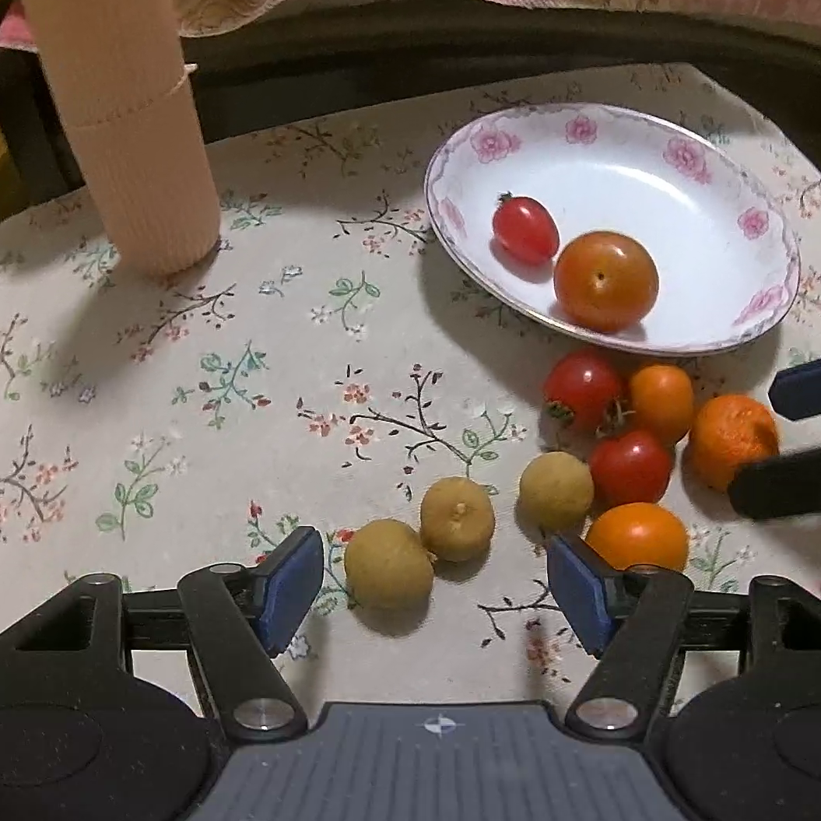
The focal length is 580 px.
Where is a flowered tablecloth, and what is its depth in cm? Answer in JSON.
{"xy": [129, 388], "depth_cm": 22.6}
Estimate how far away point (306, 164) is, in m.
0.31
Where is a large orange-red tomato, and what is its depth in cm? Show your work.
Position in the image: (605, 280)
Edges: (555, 263), (655, 299)
Apparent size = √((655 − 555)² + (299 − 263)²) = 106 px
Real size ≈ 4.2 cm
Distance = focal length × real size ÷ apparent size = 580 × 4.2 ÷ 106 = 23.0 cm
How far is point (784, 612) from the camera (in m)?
0.08
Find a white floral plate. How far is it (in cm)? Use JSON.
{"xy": [674, 140], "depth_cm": 28.9}
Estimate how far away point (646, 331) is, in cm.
23.8
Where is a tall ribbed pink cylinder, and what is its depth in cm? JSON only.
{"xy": [117, 77], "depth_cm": 17.1}
